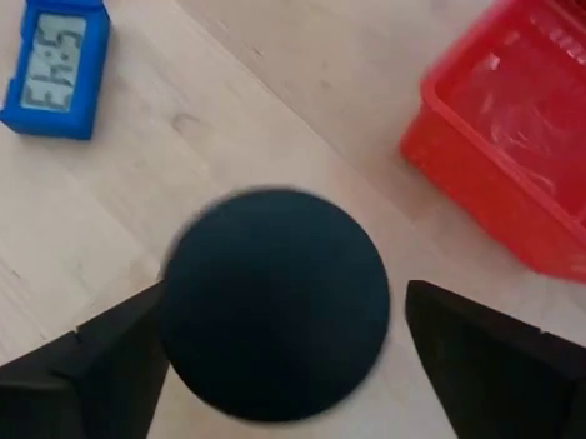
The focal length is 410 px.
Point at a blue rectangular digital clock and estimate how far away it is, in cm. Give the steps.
Location: (53, 68)
Endpoints: (17, 59), (103, 74)
Span in the image = √((103 − 17)² + (74 − 59)²) = 87 px
Physical span ≈ 3.6 cm
Depth = focal length × physical span ÷ span in the image = 410 × 3.6 ÷ 87 = 17.0 cm
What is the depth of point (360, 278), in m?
0.077
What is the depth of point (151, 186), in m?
0.180
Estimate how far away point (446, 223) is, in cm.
18.7
